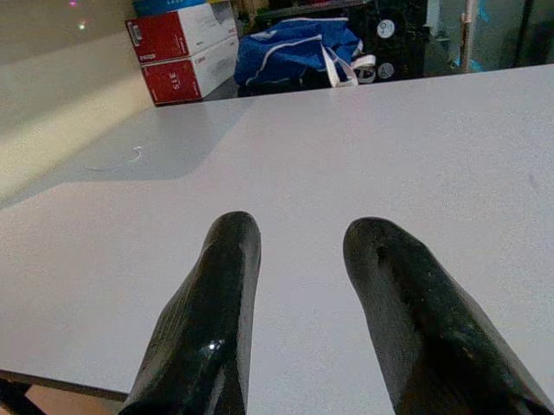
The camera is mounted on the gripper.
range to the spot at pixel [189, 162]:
50.3 cm
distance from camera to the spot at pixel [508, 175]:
33.3 cm
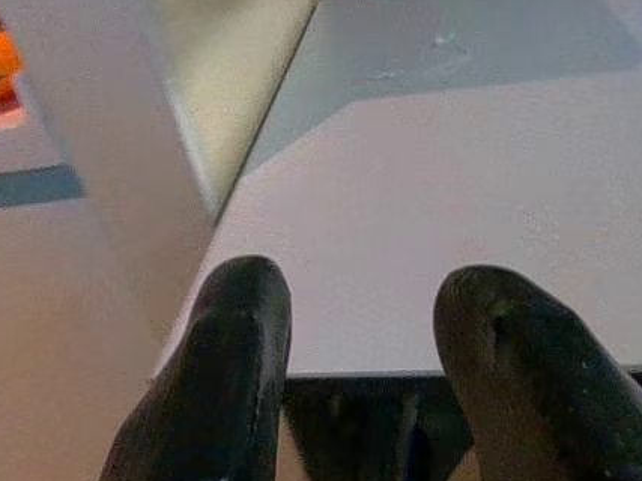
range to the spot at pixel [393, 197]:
35.1 cm
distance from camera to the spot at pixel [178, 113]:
36.5 cm
